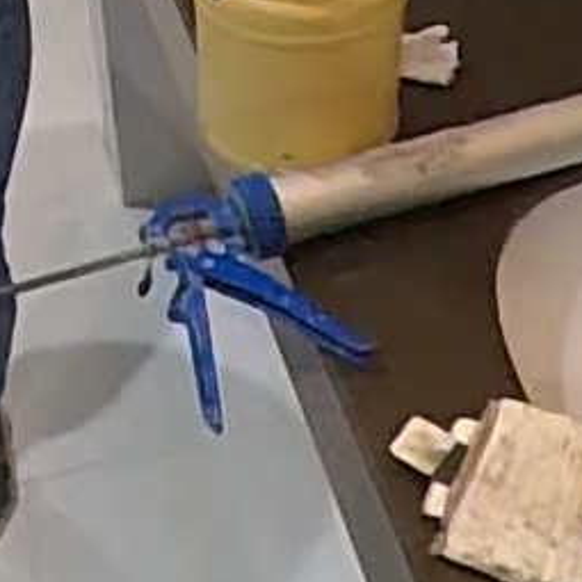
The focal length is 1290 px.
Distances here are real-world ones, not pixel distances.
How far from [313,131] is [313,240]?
3.63 inches

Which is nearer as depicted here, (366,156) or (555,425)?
(555,425)

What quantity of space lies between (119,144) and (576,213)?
1.251m

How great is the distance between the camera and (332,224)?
3.277 feet

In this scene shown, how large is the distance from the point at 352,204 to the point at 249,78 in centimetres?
12.5

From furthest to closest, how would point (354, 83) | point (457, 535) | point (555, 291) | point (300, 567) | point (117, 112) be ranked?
point (117, 112) > point (300, 567) > point (555, 291) > point (354, 83) > point (457, 535)

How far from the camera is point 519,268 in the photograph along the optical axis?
111.2 cm

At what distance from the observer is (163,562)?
1760 millimetres

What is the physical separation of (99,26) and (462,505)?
131.3cm

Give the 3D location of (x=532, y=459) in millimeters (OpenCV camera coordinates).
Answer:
(154, 107, 825)

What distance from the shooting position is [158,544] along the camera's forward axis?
5.806 feet

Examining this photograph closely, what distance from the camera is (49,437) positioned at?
1852mm

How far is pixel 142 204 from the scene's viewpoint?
226.8 centimetres

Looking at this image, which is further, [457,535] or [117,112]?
[117,112]

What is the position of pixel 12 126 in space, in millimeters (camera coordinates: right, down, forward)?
(-310, -183, 1447)

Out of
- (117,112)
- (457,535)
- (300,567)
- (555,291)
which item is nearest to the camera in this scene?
(457,535)

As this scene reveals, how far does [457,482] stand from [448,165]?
10.46 inches

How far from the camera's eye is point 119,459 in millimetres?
1827

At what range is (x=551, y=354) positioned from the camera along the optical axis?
1.172 meters

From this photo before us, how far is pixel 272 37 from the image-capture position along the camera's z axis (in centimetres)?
91.2

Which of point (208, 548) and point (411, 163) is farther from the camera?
point (208, 548)

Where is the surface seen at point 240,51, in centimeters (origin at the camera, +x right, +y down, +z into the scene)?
(-3.6, -17.3, 92.8)

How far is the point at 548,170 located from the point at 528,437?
27.3cm
